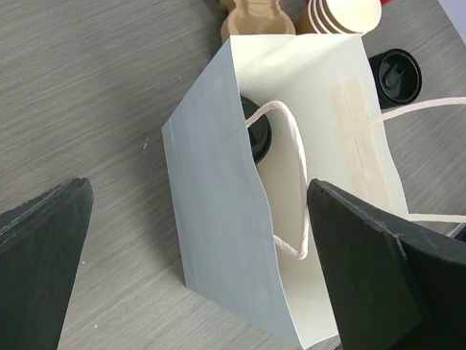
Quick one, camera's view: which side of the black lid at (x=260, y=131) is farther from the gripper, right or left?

right

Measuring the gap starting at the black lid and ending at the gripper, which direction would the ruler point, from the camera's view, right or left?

left

